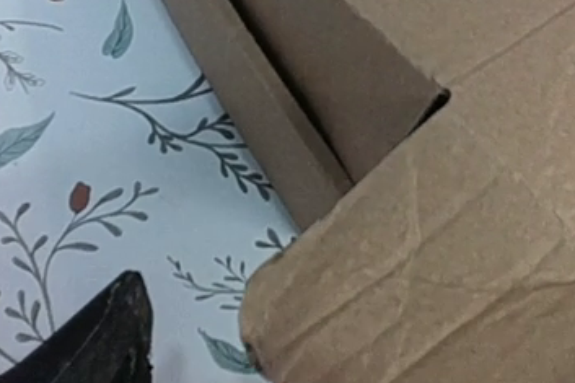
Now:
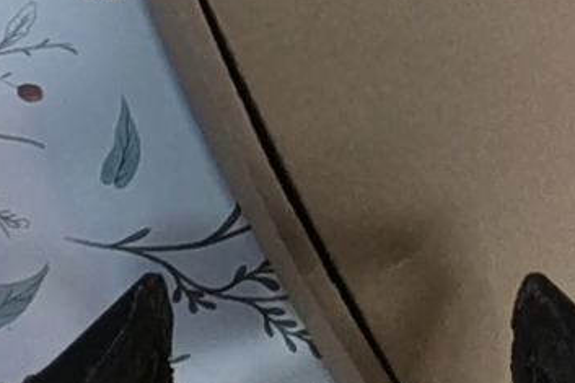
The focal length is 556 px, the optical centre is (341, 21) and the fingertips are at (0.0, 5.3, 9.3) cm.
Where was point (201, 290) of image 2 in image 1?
[171, 135]
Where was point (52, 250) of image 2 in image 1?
[59, 101]
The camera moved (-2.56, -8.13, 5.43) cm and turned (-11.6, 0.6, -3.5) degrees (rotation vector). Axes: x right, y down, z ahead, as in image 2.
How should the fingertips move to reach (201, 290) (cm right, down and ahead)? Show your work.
In image 1: (171, 135)
Lens distortion: too large to triangulate
Depth ≈ 14.7 cm
Right of the camera ≈ -4.1 cm
Down from the camera ≈ 7.9 cm
From the fingertips = (right, down, depth) − fingertips = (-4.1, 7.9, 14.7) − (0.0, 5.3, 9.3) = (-4.1, 2.6, 5.4) cm
Between the fingers? no
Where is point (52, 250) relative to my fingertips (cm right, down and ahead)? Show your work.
In image 1: (59, 101)
Lens distortion: too large to triangulate
Depth ≈ 13.7 cm
Right of the camera ≈ -8.4 cm
Down from the camera ≈ 6.6 cm
From the fingertips = (right, down, depth) − fingertips = (-8.4, 6.6, 13.7) − (0.0, 5.3, 9.3) = (-8.4, 1.3, 4.4) cm
Between the fingers? no
